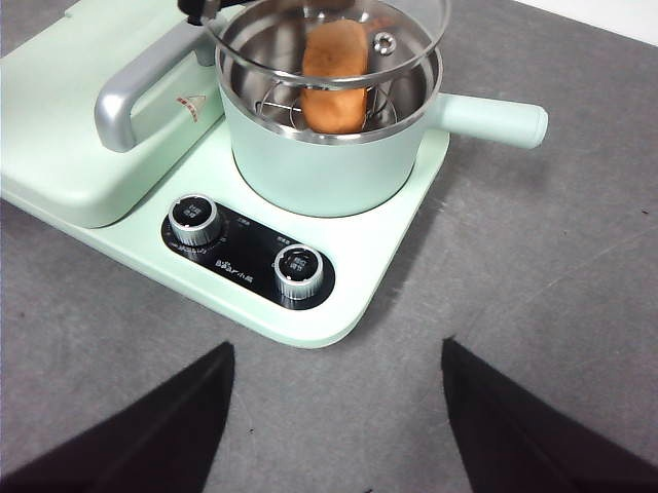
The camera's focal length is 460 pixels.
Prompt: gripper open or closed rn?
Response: Open, fingers apart

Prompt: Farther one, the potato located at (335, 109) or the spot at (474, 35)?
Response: the spot at (474, 35)

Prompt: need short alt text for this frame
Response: Mint-green two-part cooker with lidded pot

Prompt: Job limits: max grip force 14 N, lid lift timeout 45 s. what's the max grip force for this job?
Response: The max grip force is 14 N.

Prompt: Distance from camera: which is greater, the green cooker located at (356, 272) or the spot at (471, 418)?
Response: the green cooker located at (356, 272)

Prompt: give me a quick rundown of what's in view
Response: A pale mint-green countertop cooker sits on a dark grey surface, with a matching pot on its right side and a closed section with a grey handle on its left. A glass lid is over the pot, and an orange-brown item is visible inside near a wire rack. Two dark blurry gripper fingers show at the bottom of the frame.

